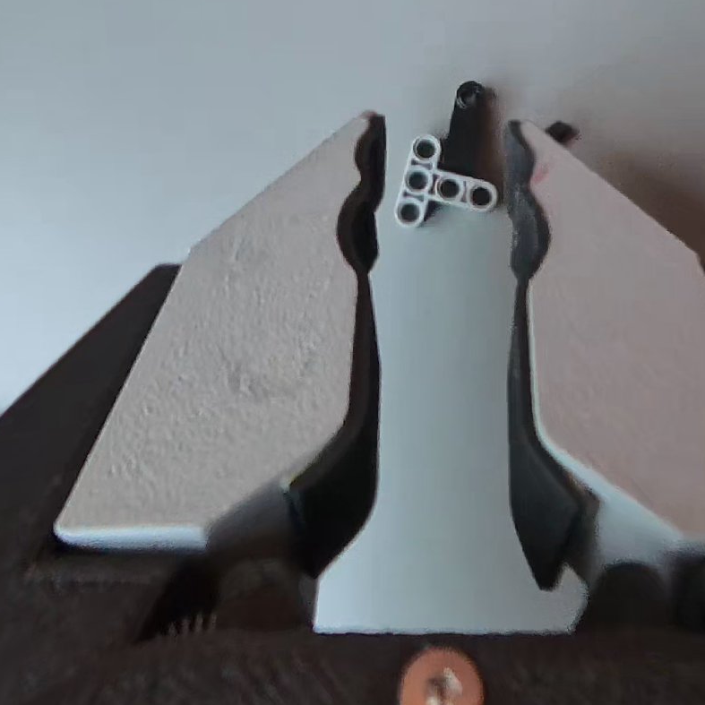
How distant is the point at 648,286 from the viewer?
87 millimetres

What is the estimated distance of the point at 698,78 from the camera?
0.541 ft

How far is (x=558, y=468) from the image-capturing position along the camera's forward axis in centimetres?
7.2

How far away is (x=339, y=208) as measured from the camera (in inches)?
4.08

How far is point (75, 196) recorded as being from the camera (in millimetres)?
188

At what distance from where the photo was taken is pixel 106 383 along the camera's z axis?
0.278 feet
